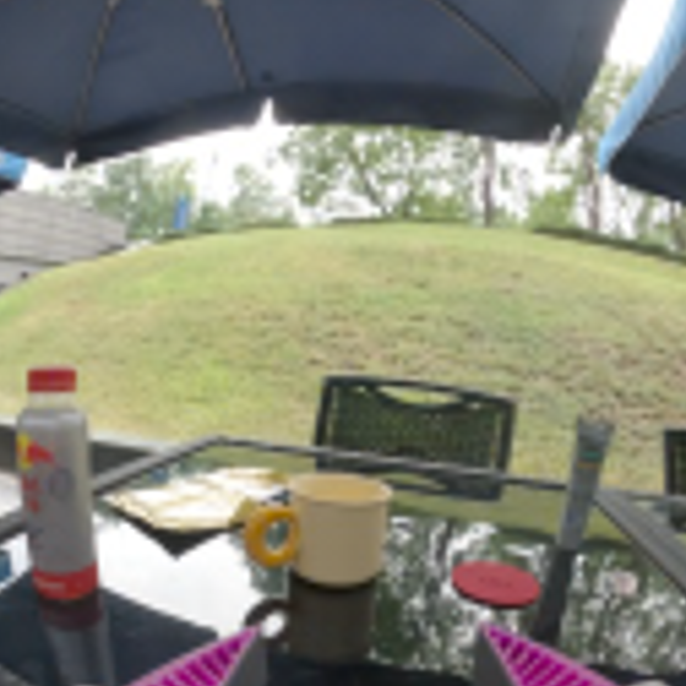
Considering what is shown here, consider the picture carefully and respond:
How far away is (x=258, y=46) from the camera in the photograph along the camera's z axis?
65.77 inches

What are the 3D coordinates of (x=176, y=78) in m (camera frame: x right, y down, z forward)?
(-0.757, -1.274, 1.853)

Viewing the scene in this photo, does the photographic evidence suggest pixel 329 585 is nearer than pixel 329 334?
Yes

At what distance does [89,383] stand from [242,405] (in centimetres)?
149.2

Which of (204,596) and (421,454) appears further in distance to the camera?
(421,454)

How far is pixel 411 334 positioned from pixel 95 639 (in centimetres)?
375.2

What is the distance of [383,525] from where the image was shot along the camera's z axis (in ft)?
1.27

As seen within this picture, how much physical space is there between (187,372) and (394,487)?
3260 mm

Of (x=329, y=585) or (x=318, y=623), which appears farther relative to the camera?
(x=329, y=585)

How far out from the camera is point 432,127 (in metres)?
1.77

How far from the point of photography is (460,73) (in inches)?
64.66

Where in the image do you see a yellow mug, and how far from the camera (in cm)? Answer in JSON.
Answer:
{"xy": [329, 536], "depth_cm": 36.4}

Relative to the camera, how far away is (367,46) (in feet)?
5.29

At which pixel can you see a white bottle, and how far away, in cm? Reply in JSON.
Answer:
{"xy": [62, 492], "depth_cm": 28.8}

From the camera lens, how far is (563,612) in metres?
0.33

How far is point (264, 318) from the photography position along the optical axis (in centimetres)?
419.0

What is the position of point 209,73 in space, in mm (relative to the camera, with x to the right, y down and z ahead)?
(-593, -1256, 1829)

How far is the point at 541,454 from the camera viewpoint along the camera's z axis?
2895 mm

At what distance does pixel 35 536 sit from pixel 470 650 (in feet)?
1.10
